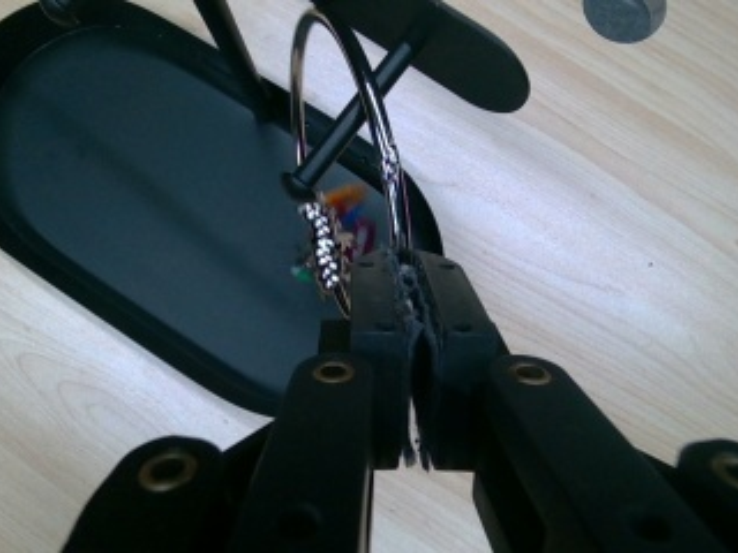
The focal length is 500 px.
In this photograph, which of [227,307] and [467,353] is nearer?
[467,353]

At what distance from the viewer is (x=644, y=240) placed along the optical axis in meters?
0.292

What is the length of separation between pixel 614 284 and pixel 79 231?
31.3cm

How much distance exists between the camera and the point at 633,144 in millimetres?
297

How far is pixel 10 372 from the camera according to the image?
0.286 metres

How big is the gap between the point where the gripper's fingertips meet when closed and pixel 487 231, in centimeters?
19.3

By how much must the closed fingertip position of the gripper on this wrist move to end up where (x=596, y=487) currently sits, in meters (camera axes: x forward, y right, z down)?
(-0.060, 0.016, 0.015)

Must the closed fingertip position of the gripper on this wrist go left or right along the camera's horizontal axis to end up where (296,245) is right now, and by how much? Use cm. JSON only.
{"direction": "left", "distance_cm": 4.9}

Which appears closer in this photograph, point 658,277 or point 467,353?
point 467,353

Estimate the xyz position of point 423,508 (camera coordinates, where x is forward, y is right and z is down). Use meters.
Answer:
(0.279, 0.030, 0.129)

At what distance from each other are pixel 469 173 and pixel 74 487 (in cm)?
29.0

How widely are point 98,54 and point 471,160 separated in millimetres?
234

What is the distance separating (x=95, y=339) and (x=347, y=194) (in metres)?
0.169

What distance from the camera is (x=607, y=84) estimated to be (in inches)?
11.80

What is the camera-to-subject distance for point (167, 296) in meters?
0.287

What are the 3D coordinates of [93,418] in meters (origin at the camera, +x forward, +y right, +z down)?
(0.284, -0.158, 0.081)

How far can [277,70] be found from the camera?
0.985ft

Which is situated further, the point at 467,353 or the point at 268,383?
the point at 268,383

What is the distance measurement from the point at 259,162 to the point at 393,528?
8.73 inches

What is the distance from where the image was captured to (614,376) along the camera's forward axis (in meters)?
0.285

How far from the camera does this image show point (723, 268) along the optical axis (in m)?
0.291

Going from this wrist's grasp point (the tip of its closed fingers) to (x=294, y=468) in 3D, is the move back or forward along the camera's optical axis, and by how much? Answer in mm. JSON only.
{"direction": "back", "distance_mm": 57}

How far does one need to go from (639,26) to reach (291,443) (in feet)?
1.126

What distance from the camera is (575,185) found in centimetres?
29.5

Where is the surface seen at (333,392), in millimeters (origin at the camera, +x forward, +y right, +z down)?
(70, -5, 16)
